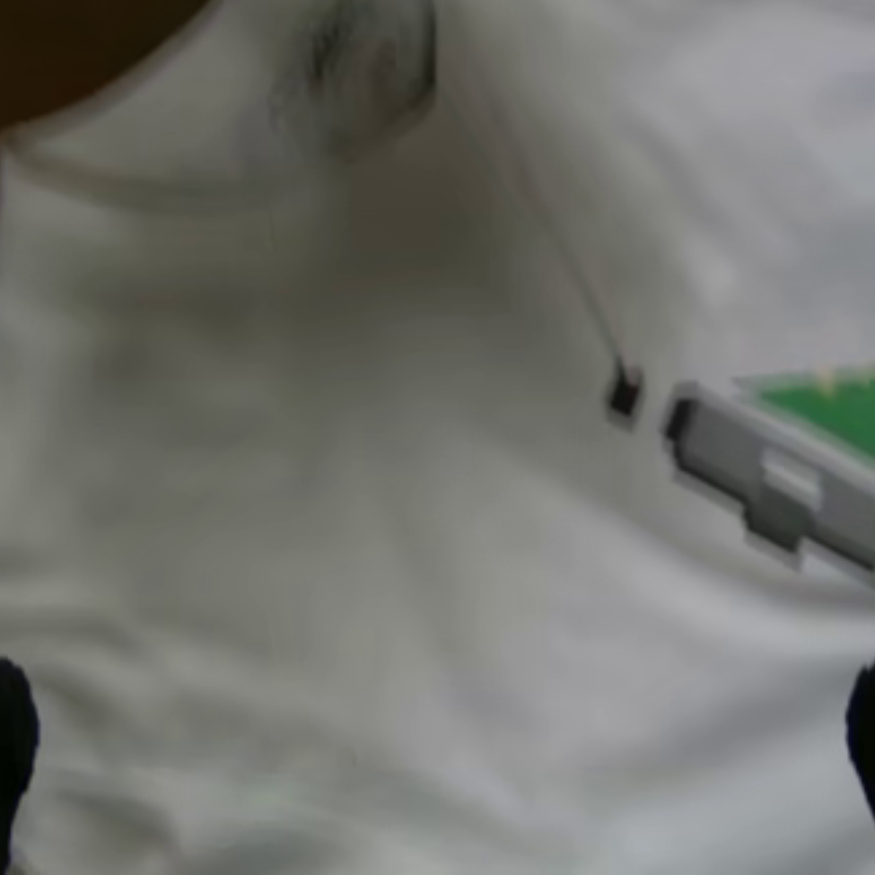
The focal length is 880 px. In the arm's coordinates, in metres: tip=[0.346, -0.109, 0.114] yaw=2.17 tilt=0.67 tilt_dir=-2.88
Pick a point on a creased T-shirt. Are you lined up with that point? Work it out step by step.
Creased T-shirt: at (429, 628)
Going straight down, the gripper lands at: (311, 613)
Error right in the image ~ 0.029 m
Error up in the image ~ -0.003 m
Image right, in the arm's axes = (cos(yaw), sin(yaw)) = (cos(2.17), sin(2.17)) = (-0.564, 0.826)
Image up, in the arm's axes = (-sin(yaw), cos(yaw)) = (-0.826, -0.564)
Move = error right * image right + error up * image up = 0.029 * (-0.564, 0.826) + (-0.003) * (-0.826, -0.564) = (-0.014, 0.026) m
New position = tip + move = (0.346, -0.109) + (-0.014, 0.026) = (0.332, -0.083) m
Distance to move = sqrt((-0.014)**2 + 0.026**2) = 0.030 m
Lined up (within 0.02 m)? 0.030 >= 0.02, so no
